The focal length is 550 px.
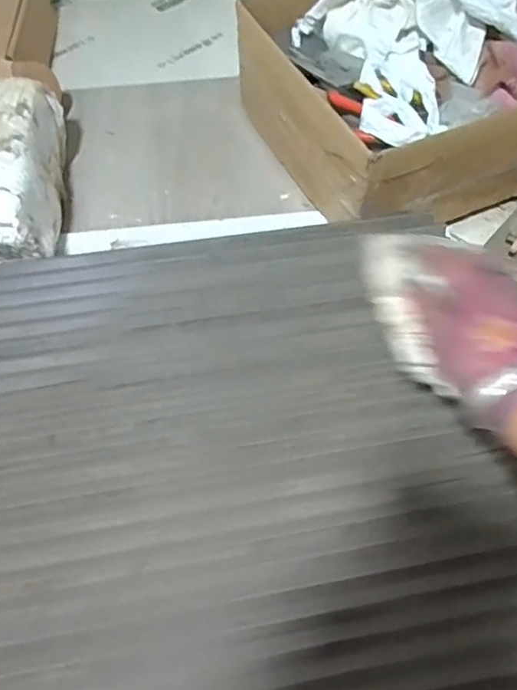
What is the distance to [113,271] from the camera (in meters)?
0.55

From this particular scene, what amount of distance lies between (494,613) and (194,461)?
0.24m

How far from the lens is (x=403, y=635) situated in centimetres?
34.1

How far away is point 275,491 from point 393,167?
12.87 inches

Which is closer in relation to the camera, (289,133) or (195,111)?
(289,133)

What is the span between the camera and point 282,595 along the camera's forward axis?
0.36 metres

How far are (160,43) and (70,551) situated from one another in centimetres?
77.5

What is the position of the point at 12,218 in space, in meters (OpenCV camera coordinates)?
(-0.221, -0.110, 0.526)

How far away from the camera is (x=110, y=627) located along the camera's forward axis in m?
0.35

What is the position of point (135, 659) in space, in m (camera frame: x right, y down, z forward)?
(-0.079, 0.203, 0.339)

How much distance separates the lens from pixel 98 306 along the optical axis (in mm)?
519

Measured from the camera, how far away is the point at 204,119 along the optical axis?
76.7 cm

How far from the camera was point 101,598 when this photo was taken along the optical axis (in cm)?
36.4

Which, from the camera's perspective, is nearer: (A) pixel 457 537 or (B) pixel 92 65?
(A) pixel 457 537

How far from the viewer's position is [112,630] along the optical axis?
1.151ft

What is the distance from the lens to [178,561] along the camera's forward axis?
376 mm

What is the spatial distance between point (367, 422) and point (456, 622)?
0.526 feet

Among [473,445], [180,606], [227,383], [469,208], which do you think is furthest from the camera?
[469,208]

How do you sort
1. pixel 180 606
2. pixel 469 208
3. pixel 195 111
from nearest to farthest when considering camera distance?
pixel 180 606 < pixel 469 208 < pixel 195 111

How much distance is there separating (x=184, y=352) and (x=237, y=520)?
159 millimetres

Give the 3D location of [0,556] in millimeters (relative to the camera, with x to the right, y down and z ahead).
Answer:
(-183, 151, 386)

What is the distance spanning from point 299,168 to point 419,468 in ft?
1.33
